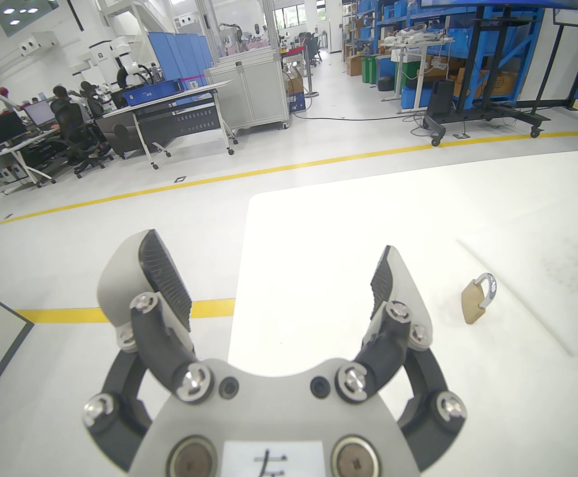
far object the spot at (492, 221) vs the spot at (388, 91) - The spot at (388, 91).
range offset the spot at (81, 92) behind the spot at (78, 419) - 2.33 m.
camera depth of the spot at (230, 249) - 1.55 m.
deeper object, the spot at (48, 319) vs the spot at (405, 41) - The spot at (405, 41).
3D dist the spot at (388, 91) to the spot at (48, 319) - 5.00 m.
